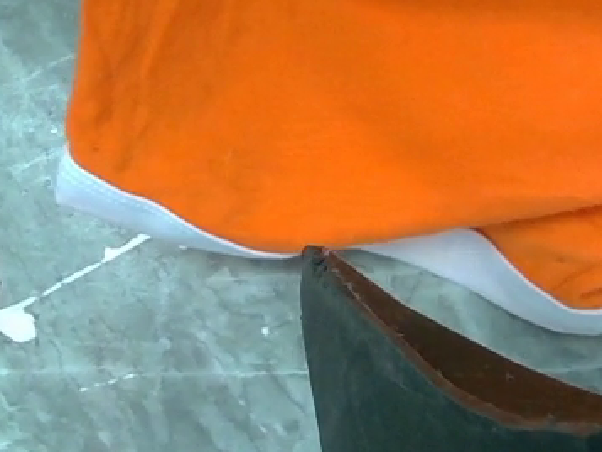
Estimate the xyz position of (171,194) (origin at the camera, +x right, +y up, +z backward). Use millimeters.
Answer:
(-35, 8, -192)

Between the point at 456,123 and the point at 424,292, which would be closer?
the point at 456,123

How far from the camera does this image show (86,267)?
0.771ft

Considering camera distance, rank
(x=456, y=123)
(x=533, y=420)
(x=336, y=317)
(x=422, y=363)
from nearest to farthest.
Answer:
(x=533, y=420)
(x=422, y=363)
(x=336, y=317)
(x=456, y=123)

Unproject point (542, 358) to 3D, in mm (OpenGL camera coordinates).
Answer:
(64, -36, -217)

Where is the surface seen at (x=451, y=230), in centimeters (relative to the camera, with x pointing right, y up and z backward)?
(3.7, -0.1, -19.5)

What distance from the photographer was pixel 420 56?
0.194 metres

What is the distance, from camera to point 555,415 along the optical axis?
0.070 meters

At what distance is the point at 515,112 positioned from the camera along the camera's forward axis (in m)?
0.190

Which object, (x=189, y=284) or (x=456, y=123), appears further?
(x=189, y=284)

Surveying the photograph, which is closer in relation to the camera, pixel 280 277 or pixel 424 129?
pixel 424 129

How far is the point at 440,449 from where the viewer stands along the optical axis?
0.075 meters

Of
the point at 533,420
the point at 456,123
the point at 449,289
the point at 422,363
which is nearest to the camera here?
the point at 533,420

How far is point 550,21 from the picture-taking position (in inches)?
7.16

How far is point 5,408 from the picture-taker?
0.240 meters

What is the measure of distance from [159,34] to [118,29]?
0.011m

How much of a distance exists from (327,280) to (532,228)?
8.7cm

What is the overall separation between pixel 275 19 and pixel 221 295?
0.086 m

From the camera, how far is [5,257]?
0.785 feet

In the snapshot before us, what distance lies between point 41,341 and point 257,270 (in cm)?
7.8

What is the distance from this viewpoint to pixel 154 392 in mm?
233

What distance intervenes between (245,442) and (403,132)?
0.105m

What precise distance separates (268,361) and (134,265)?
52mm
